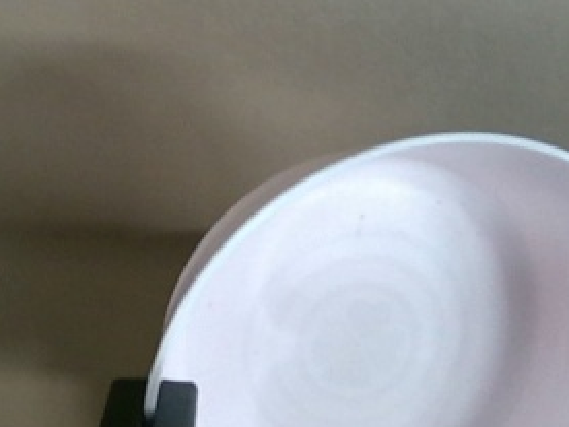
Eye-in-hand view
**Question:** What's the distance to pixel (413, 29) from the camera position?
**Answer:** 28.5 cm

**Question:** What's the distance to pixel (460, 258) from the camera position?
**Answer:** 20.1 cm

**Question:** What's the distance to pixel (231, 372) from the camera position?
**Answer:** 19.4 cm

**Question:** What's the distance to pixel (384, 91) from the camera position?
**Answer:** 29.0 cm

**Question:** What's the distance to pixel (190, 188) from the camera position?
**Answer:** 28.2 cm

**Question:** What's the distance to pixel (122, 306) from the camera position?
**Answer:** 28.8 cm

